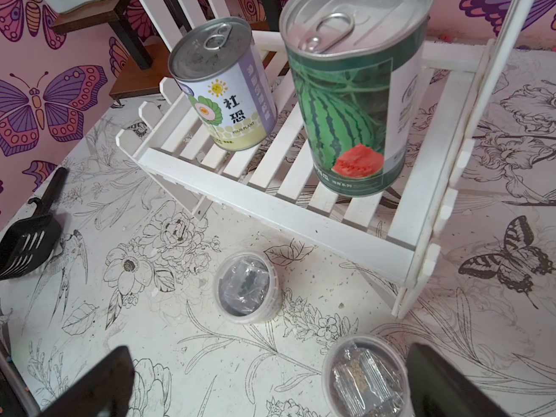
### How far ahead of the fingertips is the can @ x=214, y=62, measured along the gripper's pointing direction? Reply in plain English.
The approach depth from the fingertips to the can @ x=214, y=62 is about 18.6 centimetres.

### Operator question: is the can @ x=214, y=62 to the gripper's left in this view?
yes

### What up/down adjustment of the end effector, in its own frame, centers it on the can @ x=214, y=62? Reply in plain English.
In end-effector coordinates, the vertical delta from the gripper's pointing axis to the can @ x=214, y=62 is 7.8 centimetres up.

